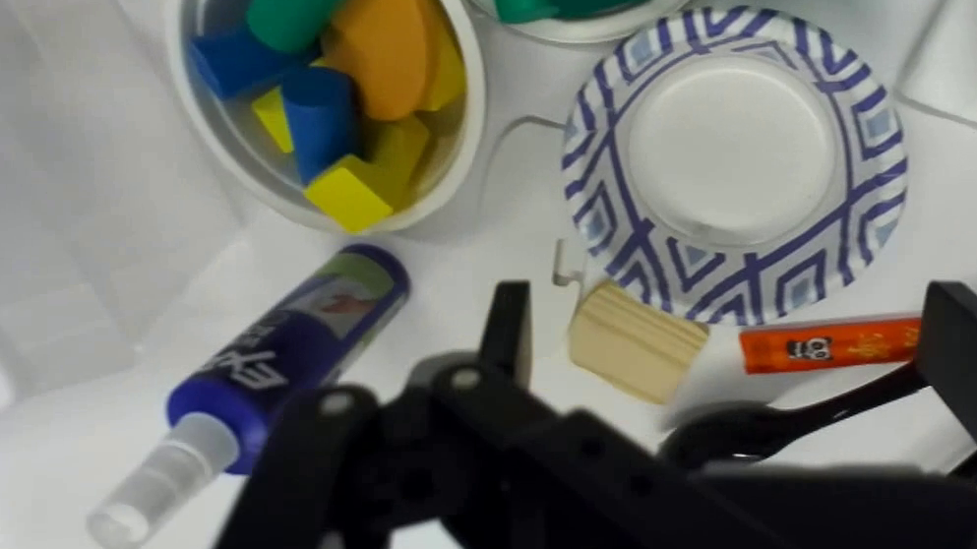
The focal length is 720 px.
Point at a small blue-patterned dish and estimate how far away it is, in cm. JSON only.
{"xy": [731, 150], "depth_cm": 34.5}
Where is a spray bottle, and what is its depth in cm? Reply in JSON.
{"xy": [292, 352], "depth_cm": 33.5}
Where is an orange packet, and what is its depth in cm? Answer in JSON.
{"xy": [828, 347], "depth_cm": 37.5}
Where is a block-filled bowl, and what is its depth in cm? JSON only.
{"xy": [472, 101], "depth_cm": 30.7}
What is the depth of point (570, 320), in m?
0.406
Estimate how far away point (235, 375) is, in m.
0.312
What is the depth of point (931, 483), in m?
0.095
